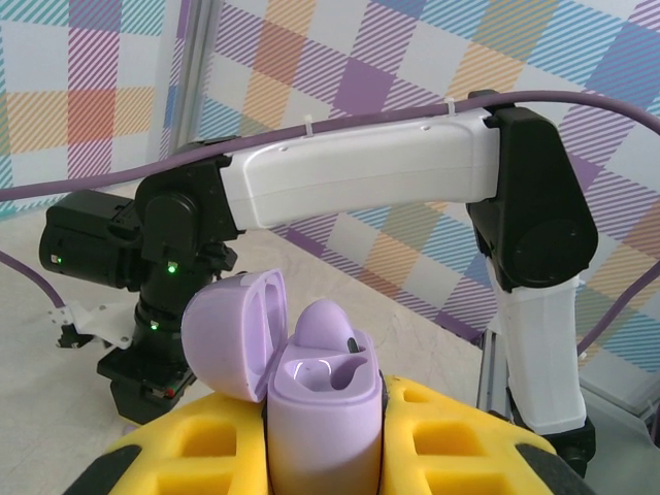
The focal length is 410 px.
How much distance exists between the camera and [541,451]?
0.212ft

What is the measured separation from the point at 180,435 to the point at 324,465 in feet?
0.084

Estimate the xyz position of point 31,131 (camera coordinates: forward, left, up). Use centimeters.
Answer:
(58.2, 42.5, 17.1)

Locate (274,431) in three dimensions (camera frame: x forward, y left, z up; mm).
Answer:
(70, 9, -32)

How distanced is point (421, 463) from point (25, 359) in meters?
0.487

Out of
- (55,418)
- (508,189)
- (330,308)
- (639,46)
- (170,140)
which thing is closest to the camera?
(330,308)

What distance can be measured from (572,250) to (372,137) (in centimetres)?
15.4

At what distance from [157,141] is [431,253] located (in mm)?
597

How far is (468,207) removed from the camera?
0.329 m

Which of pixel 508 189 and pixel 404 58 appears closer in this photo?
pixel 508 189

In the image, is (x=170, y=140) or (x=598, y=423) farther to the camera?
(x=170, y=140)

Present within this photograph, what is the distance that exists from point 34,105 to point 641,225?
3.001 feet

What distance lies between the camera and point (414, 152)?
258 millimetres

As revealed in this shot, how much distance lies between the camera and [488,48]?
61.0cm

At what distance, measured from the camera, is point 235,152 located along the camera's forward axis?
0.896ft

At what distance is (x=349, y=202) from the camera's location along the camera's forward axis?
0.915 ft

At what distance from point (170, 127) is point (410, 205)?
52.4cm

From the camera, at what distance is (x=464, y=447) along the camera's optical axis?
7.1cm

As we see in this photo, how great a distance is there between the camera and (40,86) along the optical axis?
56.5cm

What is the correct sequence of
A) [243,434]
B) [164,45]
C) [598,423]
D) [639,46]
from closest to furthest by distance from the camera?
1. [243,434]
2. [639,46]
3. [598,423]
4. [164,45]

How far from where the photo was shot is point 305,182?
10.69 inches

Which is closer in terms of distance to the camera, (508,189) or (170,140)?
(508,189)

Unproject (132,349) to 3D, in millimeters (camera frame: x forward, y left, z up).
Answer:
(348, 166, -87)
